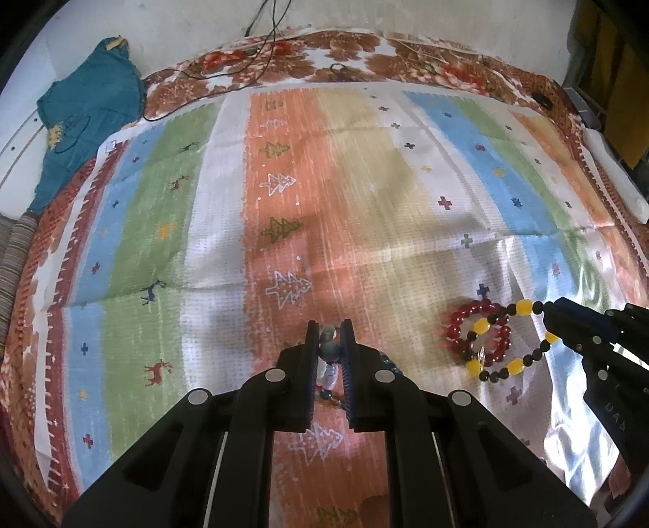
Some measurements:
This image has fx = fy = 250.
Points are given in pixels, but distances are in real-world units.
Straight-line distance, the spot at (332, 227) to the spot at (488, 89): 712 mm.
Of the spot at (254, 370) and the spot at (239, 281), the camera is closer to the spot at (254, 370).
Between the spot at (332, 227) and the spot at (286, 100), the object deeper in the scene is the spot at (286, 100).
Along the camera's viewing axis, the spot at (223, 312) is 210 mm out.
